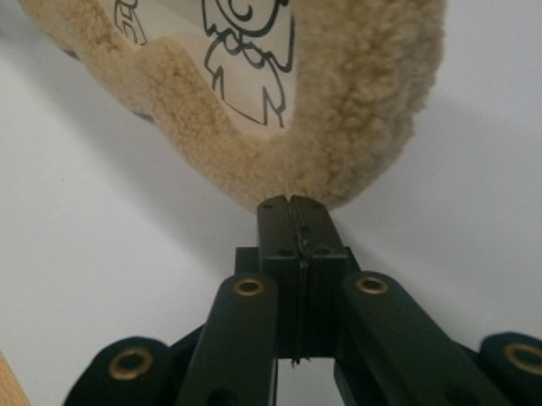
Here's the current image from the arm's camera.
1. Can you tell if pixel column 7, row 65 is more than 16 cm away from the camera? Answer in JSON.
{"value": true}
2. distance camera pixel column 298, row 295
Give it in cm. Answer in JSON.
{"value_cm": 7.9}
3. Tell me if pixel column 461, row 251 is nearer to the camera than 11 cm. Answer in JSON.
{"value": false}
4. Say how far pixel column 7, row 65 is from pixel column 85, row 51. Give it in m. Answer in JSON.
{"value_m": 0.088}
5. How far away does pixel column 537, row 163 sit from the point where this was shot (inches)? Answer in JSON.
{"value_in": 6.5}
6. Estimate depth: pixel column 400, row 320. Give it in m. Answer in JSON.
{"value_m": 0.062}
